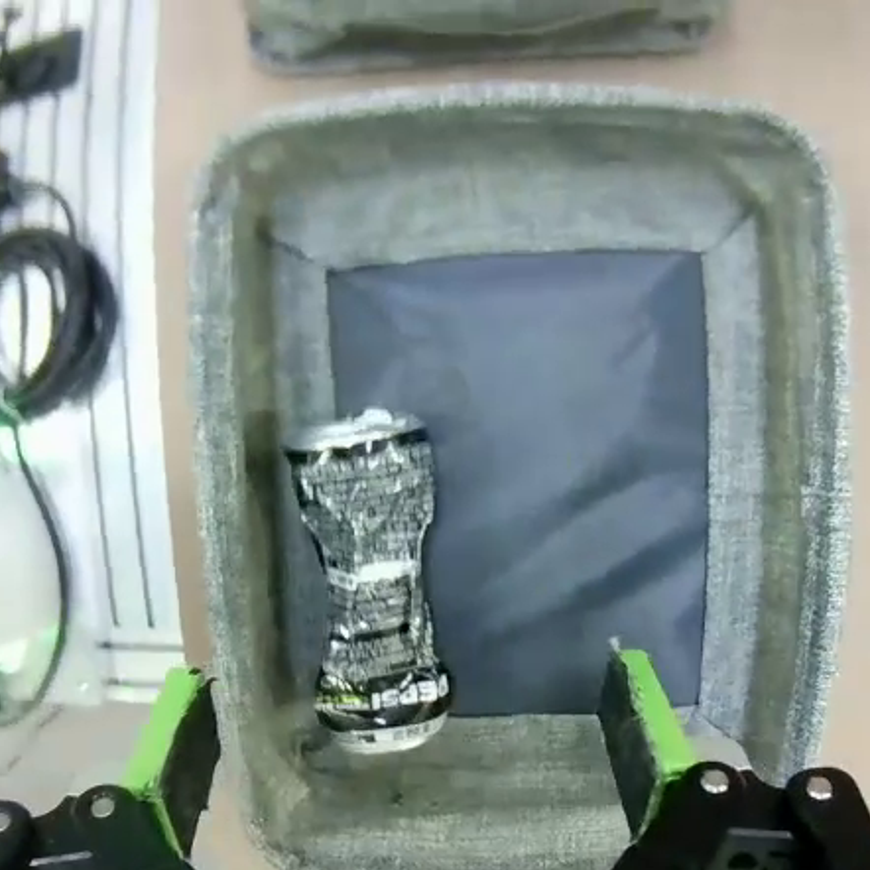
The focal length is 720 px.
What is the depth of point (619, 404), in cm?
28.9
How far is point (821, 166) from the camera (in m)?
0.191
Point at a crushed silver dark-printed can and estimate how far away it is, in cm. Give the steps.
Location: (372, 593)
Edges: (354, 416), (393, 750)
Apparent span = √((393 - 354)² + (750 - 416)²) = 336 px
Actual span ≈ 13.4 cm
Distance = focal length × actual span / apparent span = 720 × 13.4 / 336 = 28.7 cm
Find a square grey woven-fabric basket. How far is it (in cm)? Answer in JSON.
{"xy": [227, 394], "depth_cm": 24.3}
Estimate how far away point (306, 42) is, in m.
0.267
